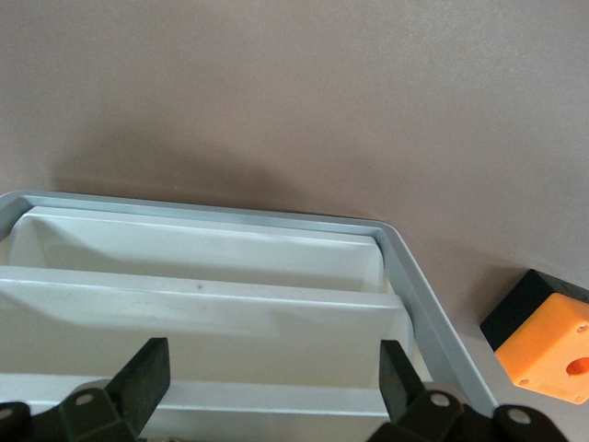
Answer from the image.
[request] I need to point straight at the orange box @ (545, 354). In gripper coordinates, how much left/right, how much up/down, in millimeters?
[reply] The gripper should go 202 millimeters to the right and 48 millimeters down.
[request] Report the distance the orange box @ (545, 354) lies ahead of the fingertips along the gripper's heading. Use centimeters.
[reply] Roughly 10.6 centimeters.
